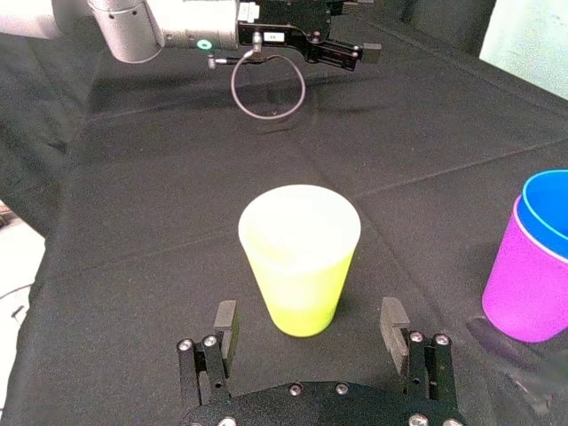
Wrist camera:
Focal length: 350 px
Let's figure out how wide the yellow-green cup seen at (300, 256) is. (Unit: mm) 58 mm
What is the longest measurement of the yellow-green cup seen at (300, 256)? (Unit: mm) 82 mm
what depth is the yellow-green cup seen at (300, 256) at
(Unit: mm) 213 mm
